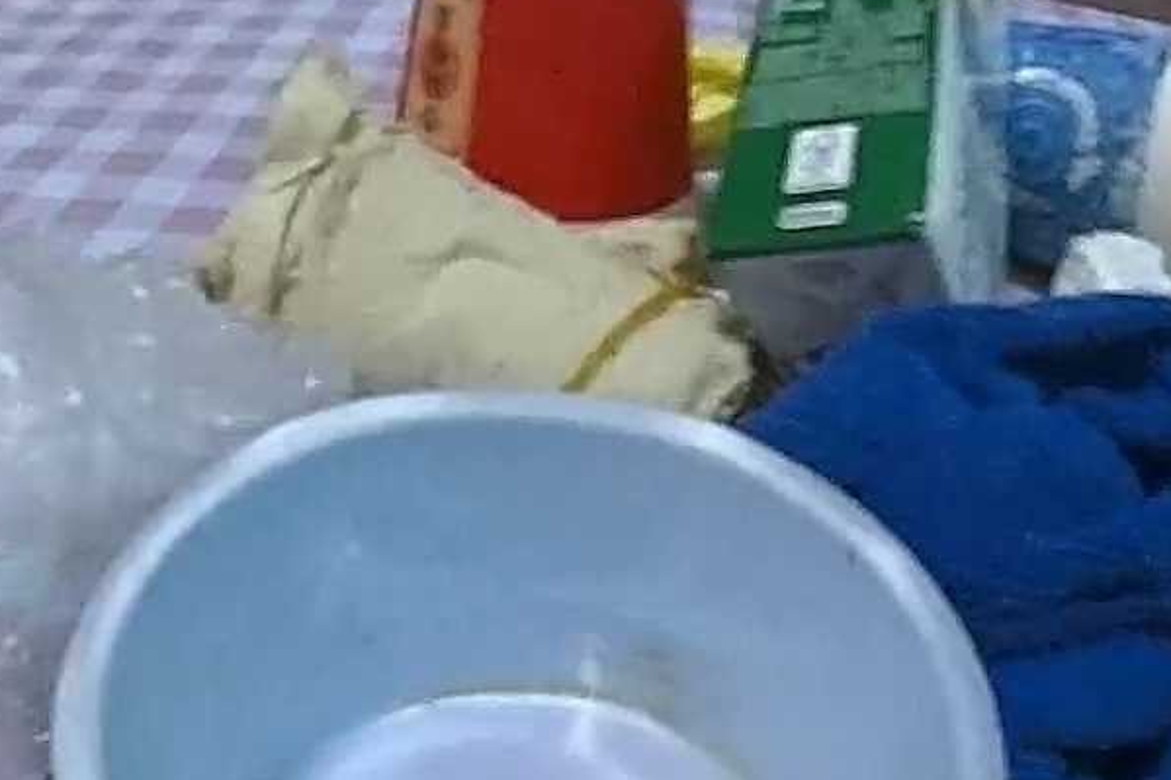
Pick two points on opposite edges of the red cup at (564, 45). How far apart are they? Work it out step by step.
Real size ≈ 5.7 cm
Opposite edges: (407, 45), (687, 45)
Size in the image = 687 − 407 = 280 px
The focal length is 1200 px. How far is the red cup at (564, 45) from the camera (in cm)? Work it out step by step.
Distance = focal length × real size ÷ size in the image = 1200 × 5.7 ÷ 280 = 24.4 cm
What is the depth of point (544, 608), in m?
0.135
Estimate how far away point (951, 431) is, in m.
0.149
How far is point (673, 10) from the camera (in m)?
0.232
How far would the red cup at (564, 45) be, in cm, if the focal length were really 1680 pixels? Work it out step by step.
Distance = focal length × real size ÷ size in the image = 1680 × 5.7 ÷ 280 = 34.2 cm
